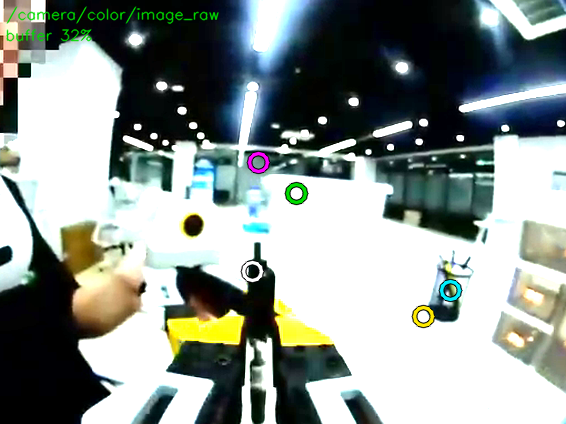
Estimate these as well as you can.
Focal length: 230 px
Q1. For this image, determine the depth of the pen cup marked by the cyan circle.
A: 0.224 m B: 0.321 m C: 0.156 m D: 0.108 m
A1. B

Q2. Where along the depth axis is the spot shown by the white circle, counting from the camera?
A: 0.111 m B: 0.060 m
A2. A

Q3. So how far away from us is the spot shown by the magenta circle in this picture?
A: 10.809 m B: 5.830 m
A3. B

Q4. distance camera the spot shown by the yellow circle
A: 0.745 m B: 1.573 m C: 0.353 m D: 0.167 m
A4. C

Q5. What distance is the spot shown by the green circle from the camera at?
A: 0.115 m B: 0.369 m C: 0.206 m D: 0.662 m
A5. D

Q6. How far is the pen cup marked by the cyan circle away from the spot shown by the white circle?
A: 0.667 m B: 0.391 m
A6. B

